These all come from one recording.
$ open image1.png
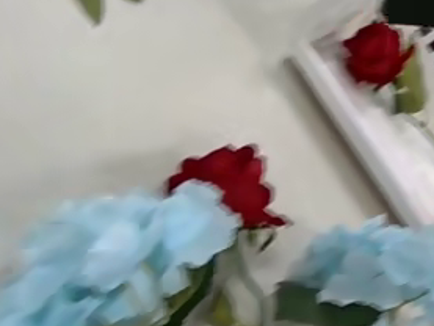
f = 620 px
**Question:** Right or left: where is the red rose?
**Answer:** Right.

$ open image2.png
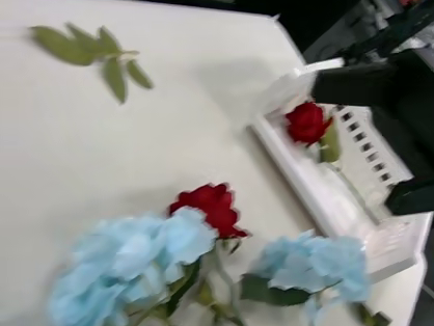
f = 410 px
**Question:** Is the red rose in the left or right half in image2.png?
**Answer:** Right.

